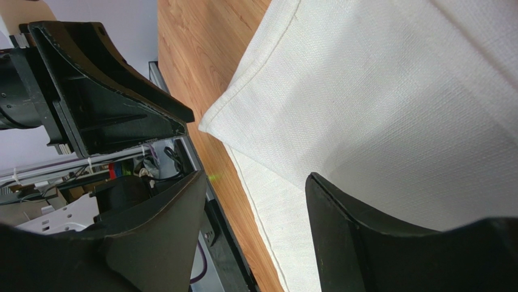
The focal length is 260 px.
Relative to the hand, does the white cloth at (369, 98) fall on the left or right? Right.
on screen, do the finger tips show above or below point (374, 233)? Above.
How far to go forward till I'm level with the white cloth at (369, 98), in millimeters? 21 mm.
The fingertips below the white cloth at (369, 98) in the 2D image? Yes.
